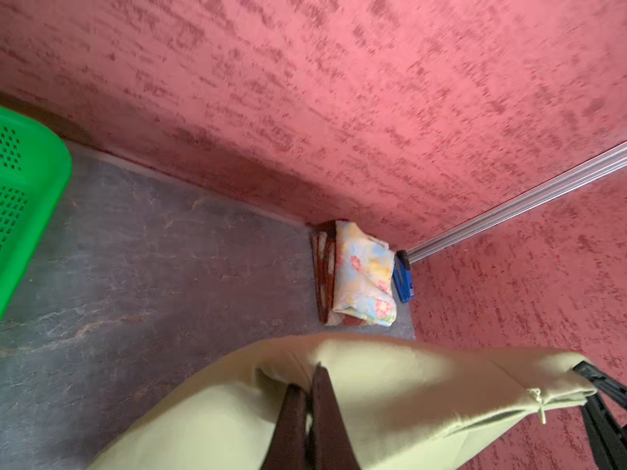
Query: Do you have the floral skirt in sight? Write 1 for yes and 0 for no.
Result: 1
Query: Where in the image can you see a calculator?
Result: Calculator not found
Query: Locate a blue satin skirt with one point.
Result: No blue satin skirt in this image
